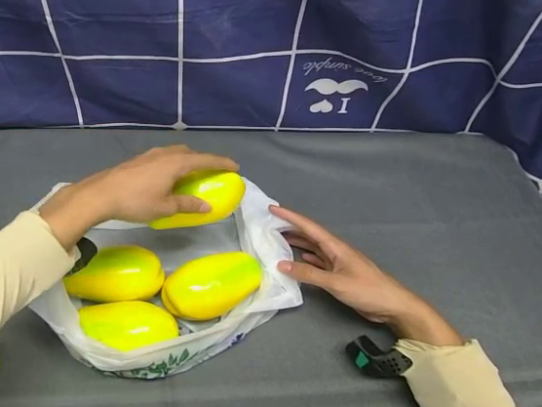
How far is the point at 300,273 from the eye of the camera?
501mm

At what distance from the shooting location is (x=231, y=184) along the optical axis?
18.46 inches

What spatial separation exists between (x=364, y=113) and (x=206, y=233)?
0.333 meters

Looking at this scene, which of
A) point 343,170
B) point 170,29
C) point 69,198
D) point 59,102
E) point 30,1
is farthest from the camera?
point 343,170

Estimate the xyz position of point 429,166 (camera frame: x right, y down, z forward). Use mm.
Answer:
(226, -62, 728)

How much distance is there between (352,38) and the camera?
0.571 m

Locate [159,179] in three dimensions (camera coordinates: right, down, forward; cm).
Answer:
(-9.0, -2.1, 36.1)

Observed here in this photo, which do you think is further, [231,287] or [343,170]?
[343,170]

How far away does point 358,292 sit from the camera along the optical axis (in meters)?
0.483

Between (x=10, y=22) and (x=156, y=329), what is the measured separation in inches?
17.03

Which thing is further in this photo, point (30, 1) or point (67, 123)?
point (67, 123)

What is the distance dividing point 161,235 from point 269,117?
268mm

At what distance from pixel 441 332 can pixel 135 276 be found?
293 millimetres

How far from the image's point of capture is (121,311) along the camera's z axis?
17.04 inches

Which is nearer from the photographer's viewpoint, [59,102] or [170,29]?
[170,29]

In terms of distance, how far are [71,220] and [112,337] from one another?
0.175 meters

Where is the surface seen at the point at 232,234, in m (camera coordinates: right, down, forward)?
(-0.048, 0.044, 0.580)

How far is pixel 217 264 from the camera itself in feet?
1.631

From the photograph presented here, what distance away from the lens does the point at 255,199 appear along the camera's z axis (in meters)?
0.556

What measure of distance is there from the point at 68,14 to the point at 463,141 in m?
0.621

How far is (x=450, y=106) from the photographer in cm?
71.9

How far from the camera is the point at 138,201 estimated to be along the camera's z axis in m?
0.347

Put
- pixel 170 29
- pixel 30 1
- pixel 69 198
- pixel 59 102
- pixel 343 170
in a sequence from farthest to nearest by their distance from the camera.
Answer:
pixel 343 170
pixel 59 102
pixel 170 29
pixel 30 1
pixel 69 198
